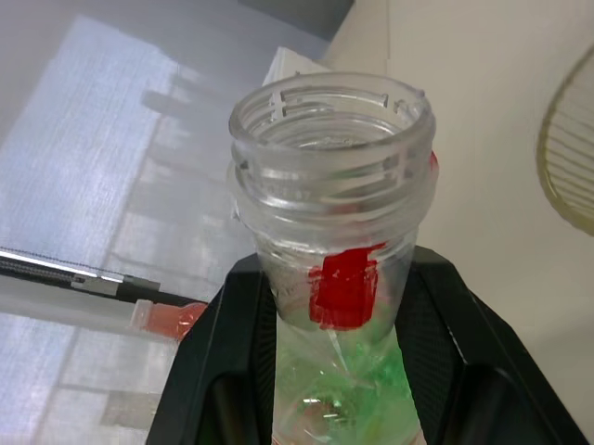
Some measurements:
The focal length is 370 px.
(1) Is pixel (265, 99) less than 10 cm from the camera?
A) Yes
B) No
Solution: A) Yes
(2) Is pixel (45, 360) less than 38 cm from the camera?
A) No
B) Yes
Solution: A) No
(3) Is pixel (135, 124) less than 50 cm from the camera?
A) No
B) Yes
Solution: A) No
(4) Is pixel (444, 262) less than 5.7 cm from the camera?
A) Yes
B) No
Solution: B) No
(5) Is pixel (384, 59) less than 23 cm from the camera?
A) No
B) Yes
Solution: A) No
